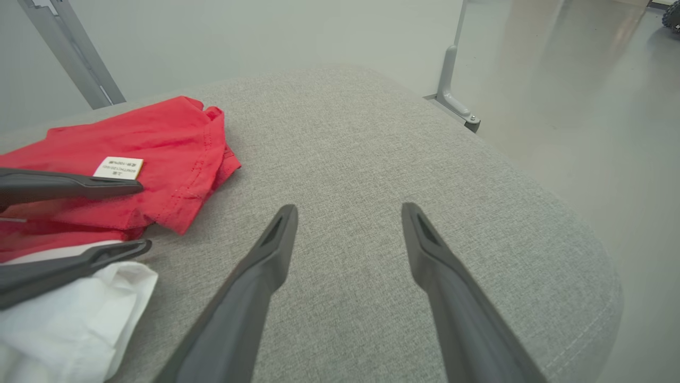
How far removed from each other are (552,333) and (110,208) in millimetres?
300

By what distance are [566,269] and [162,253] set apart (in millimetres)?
282

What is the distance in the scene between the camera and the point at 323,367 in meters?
0.138

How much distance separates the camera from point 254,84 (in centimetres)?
36.7

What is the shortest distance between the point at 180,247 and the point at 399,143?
21.0 centimetres

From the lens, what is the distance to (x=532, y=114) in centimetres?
128.5

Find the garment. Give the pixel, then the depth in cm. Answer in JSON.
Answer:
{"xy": [133, 133], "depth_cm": 23.6}

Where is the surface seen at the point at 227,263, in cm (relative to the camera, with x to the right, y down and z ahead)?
(-7.3, 4.8, 17.1)

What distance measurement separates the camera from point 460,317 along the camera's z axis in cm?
6.5

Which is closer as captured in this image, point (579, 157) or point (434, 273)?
point (434, 273)

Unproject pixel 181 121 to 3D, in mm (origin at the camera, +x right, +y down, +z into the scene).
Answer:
(-149, -65, 244)

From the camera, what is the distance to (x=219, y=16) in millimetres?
568

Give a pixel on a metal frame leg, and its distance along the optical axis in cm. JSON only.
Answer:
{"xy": [447, 73], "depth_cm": 95.5}

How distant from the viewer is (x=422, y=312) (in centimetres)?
15.7

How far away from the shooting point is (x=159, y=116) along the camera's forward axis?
24.5cm

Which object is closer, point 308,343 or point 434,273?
point 434,273

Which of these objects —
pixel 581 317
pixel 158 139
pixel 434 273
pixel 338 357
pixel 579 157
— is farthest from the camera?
pixel 579 157

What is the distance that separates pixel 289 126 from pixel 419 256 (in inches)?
9.04

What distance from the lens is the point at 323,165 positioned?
0.236 metres
